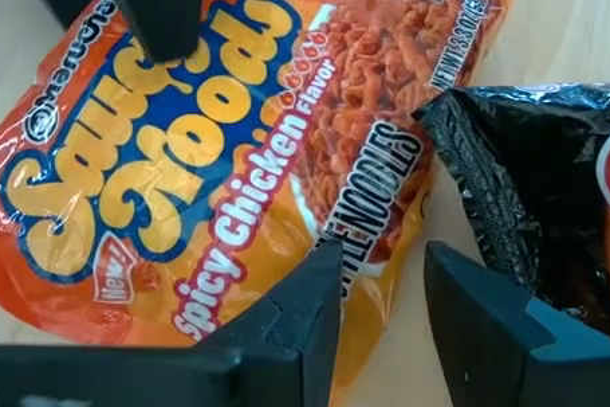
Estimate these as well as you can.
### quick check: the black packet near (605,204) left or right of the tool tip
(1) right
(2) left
1

